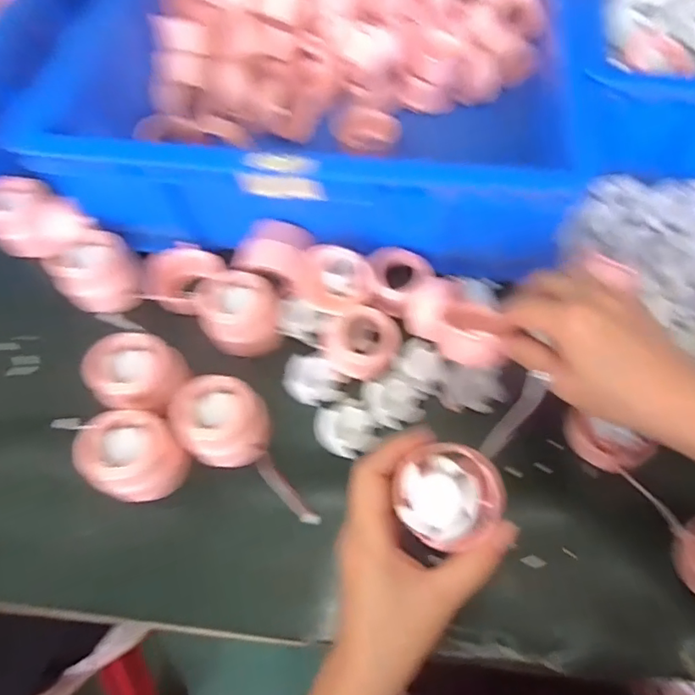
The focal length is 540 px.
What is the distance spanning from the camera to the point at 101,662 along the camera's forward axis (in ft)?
2.670

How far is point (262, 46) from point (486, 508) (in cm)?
49.5

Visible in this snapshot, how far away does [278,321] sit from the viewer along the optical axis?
0.447 metres

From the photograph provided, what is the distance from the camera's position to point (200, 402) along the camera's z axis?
0.382 metres

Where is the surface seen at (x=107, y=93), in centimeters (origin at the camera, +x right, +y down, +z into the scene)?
(-21.9, -23.4, 52.4)

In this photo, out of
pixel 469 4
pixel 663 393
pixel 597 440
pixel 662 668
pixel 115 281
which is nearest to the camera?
pixel 663 393

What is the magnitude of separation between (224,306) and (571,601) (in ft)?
1.051

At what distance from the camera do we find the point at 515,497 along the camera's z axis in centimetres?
37.4

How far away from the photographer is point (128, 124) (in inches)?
21.26

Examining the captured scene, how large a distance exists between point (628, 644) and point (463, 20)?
56.5 cm

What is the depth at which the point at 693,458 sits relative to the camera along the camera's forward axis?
0.276 metres

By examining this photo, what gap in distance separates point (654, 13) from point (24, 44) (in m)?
0.535

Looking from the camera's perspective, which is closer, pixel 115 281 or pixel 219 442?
pixel 219 442

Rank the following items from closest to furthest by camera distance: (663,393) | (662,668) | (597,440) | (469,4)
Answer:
(663,393) → (662,668) → (597,440) → (469,4)

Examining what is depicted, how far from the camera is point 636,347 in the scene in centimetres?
28.1

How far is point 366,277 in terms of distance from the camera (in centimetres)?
42.8

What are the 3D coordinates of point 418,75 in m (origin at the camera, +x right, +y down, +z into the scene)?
(0.072, -0.270, 0.534)

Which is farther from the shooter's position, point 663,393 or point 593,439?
point 593,439

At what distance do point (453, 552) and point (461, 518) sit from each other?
0.026 metres

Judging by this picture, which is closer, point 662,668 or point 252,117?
point 662,668

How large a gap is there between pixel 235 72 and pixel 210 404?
1.065 feet

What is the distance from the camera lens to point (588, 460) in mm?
372

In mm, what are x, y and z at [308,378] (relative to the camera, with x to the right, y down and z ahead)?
(-28, 24, 422)
